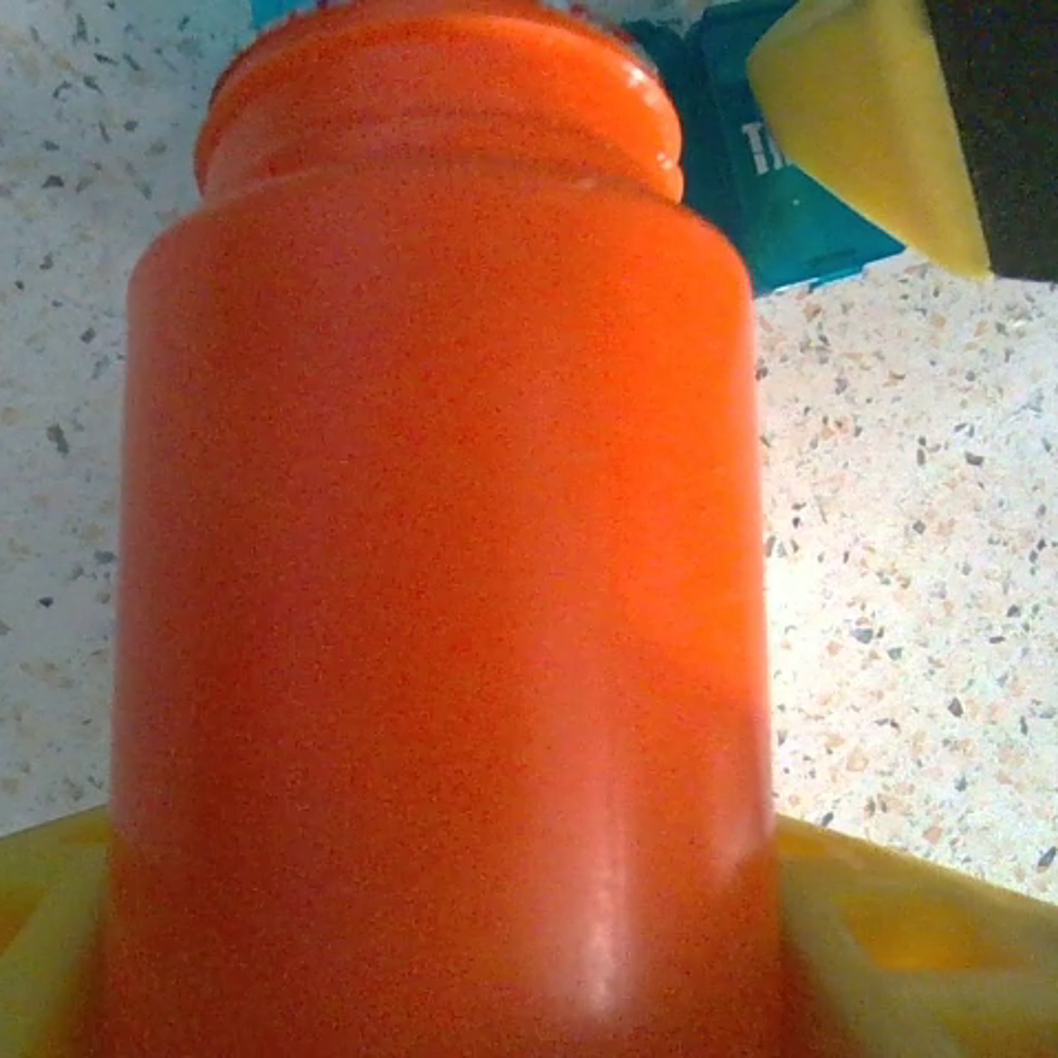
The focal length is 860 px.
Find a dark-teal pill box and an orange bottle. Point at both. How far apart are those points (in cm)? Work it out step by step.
Dark-teal pill box: at (748, 221), depth ≈ 12.0 cm
Orange bottle: at (428, 552), depth ≈ 5.4 cm
Gap across the image ≈ 6.4 cm
Depth gap = 12.0 - 5.4 = 6.6 cm
Total distance = √(gap across the image² + depth gap²) = √(6.4² + 6.6²) = 9.2 cm
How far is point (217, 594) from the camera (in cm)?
5.6
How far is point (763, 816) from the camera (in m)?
0.063
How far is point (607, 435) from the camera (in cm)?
5.7
